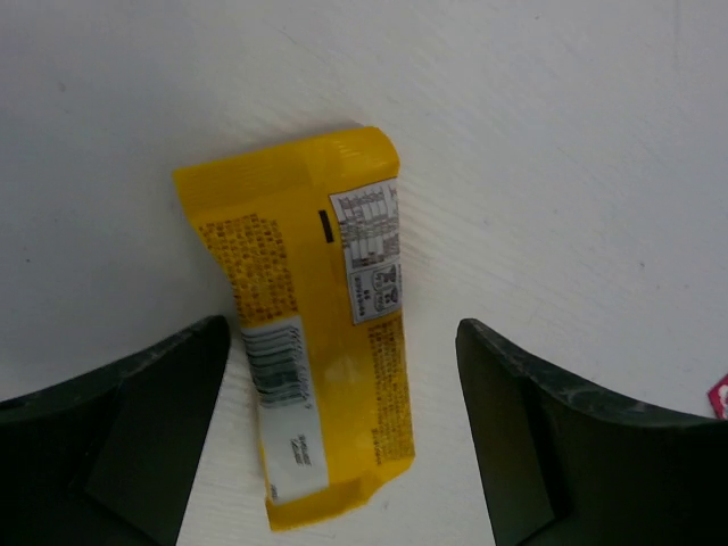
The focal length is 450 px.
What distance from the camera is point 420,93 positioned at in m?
0.151

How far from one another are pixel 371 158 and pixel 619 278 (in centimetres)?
14.6

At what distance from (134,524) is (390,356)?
3.51 inches

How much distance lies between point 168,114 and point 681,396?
295 mm

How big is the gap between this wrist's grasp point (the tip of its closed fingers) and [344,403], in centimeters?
2.6

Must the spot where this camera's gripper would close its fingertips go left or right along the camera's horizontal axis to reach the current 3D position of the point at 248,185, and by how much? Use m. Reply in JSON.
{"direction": "left", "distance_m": 0.024}

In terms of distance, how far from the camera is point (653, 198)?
0.200 meters

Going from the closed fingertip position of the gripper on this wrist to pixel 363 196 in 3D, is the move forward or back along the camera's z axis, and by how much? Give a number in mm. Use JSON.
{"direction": "back", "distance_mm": 18}

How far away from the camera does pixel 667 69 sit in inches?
7.15

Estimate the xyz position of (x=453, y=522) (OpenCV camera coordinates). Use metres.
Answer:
(0.049, 0.122, 0.221)

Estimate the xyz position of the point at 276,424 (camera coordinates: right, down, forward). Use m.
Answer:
(-0.026, 0.048, 0.146)

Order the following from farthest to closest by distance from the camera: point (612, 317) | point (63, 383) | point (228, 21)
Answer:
point (612, 317) → point (228, 21) → point (63, 383)

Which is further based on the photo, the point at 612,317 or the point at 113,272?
the point at 612,317

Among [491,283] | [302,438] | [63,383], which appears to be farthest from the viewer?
[491,283]

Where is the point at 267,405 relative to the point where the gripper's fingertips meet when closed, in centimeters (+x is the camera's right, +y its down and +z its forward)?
(-2.3, 2.4, -0.7)

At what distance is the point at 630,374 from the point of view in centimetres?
23.2

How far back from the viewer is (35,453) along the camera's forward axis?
6.2cm

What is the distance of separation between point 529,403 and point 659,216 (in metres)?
0.169

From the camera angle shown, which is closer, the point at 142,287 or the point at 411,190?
the point at 142,287

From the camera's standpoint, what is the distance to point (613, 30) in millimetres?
168

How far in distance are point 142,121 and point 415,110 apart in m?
0.086

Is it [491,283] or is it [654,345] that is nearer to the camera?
[491,283]

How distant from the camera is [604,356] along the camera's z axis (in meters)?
0.221

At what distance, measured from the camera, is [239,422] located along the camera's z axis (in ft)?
0.541

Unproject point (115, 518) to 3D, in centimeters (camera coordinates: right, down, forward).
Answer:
(-4.5, 4.5, 8.3)

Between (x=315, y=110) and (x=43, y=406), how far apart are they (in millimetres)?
108

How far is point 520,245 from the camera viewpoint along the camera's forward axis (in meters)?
0.183
